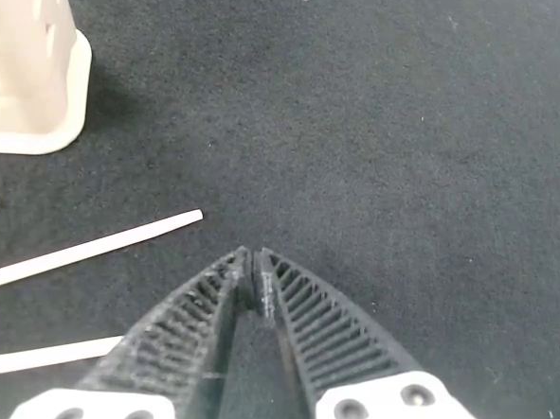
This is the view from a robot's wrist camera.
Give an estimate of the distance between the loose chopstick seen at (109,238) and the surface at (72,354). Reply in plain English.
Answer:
The loose chopstick seen at (109,238) and the surface at (72,354) sit about 0.044m from each other.
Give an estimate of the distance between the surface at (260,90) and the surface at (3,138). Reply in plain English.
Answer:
The surface at (260,90) and the surface at (3,138) sit about 0.115m from each other.
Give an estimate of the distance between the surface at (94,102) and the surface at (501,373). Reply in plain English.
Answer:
The surface at (94,102) and the surface at (501,373) sit about 0.214m from each other.
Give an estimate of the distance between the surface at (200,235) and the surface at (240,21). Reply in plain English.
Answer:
The surface at (200,235) and the surface at (240,21) sit about 0.126m from each other.
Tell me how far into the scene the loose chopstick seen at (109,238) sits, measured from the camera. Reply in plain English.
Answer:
The camera is separated from the loose chopstick seen at (109,238) by 0.173m.
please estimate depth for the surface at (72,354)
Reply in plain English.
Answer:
The surface at (72,354) has a depth from the camera of 0.153m.
